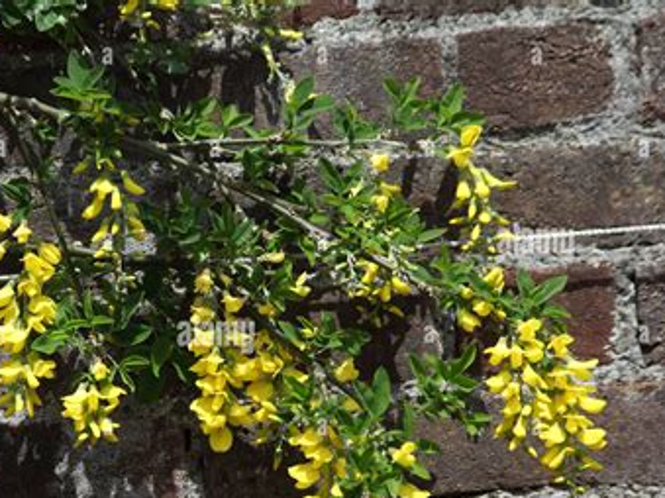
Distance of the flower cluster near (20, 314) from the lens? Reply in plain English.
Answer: Relative to the camera, the flower cluster near (20, 314) sits at a depth of 114.0 cm.
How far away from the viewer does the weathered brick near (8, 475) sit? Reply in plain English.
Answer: The range from the camera to the weathered brick near (8, 475) is 119.9 cm.
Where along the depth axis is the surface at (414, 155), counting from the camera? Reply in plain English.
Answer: The image puts the surface at (414, 155) at a depth of 118.8 cm.
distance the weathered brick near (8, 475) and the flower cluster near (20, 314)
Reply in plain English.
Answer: The estimated distance from the flower cluster near (20, 314) to the weathered brick near (8, 475) is 12.0 cm.
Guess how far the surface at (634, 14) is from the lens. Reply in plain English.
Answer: The surface at (634, 14) has a depth from the camera of 116.7 cm.
